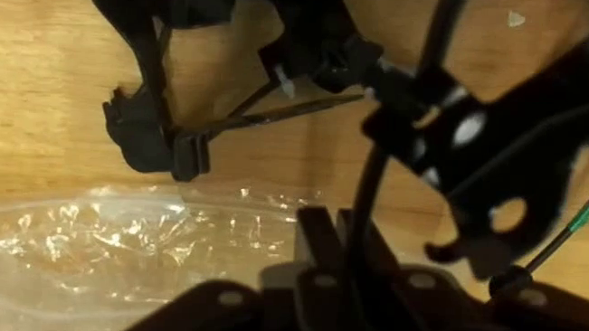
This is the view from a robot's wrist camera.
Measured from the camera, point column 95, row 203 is 29.7 cm away.
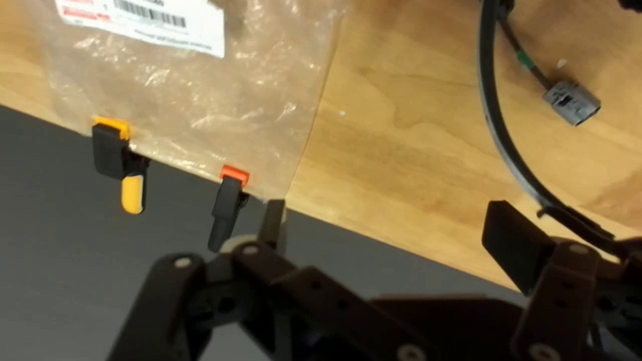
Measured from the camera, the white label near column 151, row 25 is 26.5 cm away.
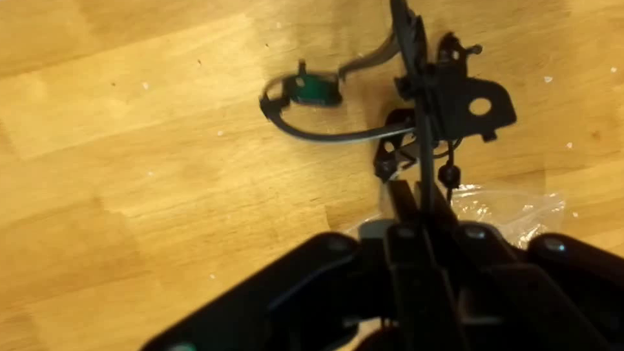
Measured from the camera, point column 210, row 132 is 47.6 cm away.
